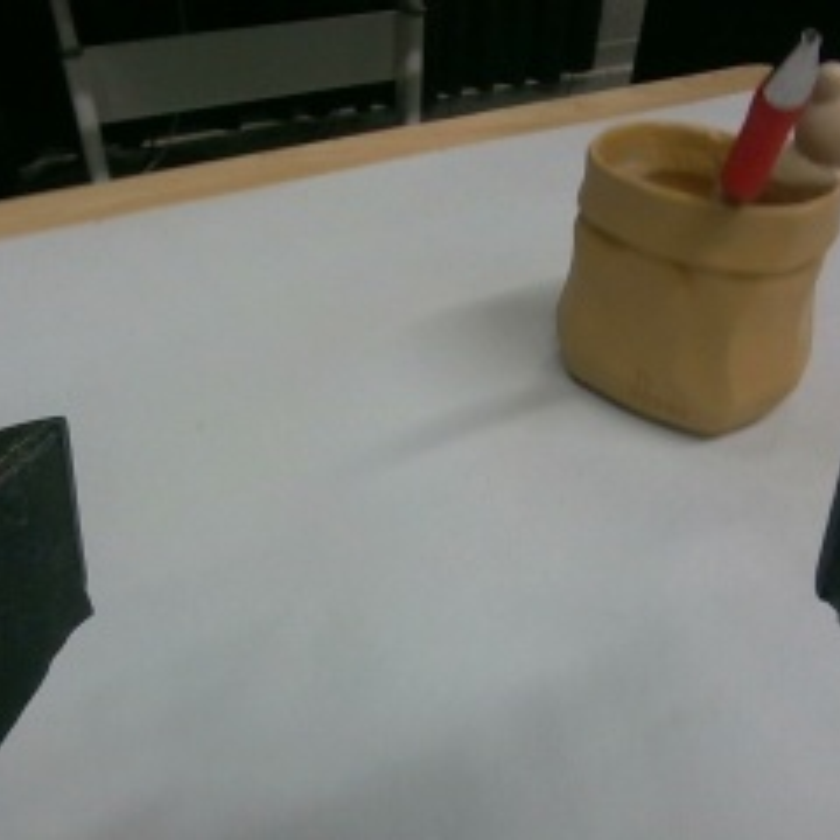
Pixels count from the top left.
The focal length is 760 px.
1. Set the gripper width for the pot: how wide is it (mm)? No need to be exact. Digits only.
74
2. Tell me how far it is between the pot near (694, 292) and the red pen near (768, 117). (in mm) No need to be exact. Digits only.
51
